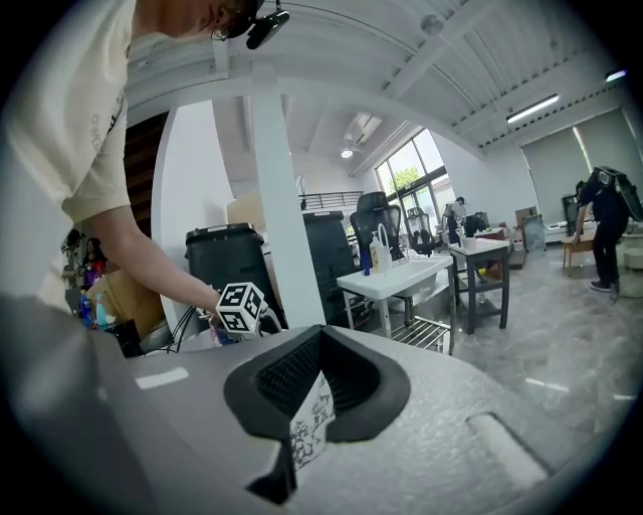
the spot at (314, 118) depth = 4.12 metres
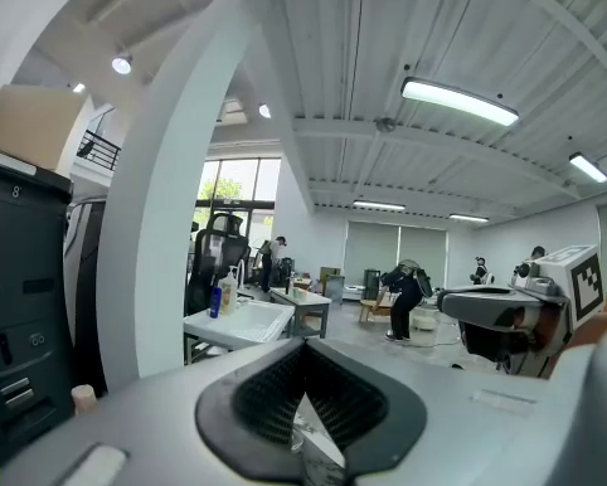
the spot at (341, 272) depth = 5.32 metres
